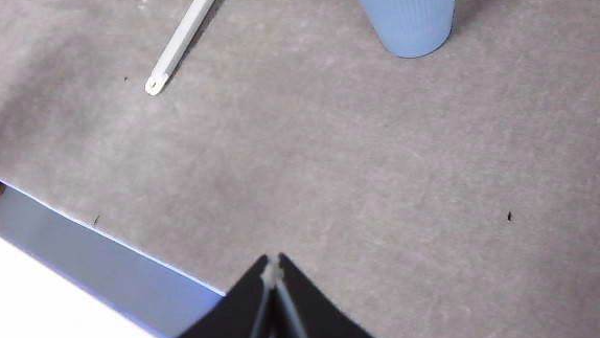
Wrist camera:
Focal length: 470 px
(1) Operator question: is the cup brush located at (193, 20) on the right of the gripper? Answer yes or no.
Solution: No
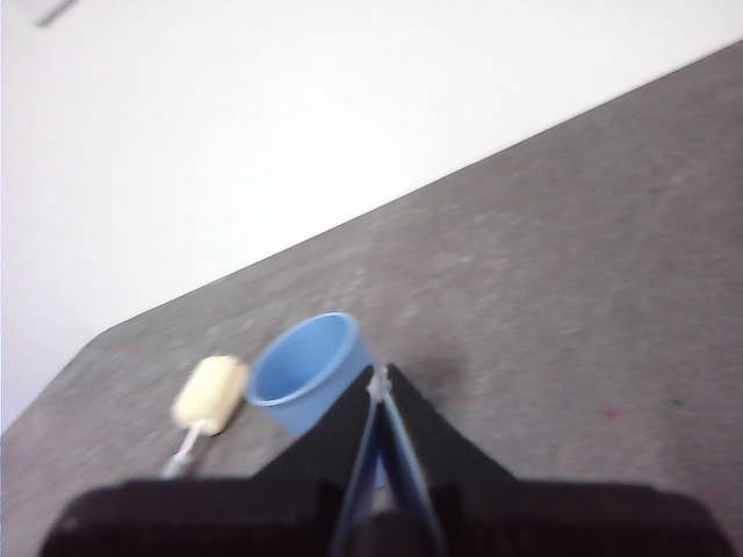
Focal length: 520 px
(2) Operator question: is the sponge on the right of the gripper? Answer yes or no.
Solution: No
